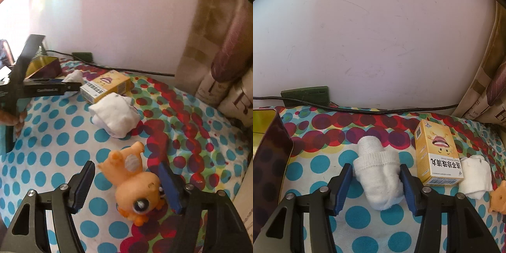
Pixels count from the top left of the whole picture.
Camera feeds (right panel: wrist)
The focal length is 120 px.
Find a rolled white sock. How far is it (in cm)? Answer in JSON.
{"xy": [377, 175], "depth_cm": 9.1}
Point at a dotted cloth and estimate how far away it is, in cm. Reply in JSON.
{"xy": [318, 163], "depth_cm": 12.2}
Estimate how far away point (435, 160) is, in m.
0.113
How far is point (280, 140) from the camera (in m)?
0.098
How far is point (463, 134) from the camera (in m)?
0.197
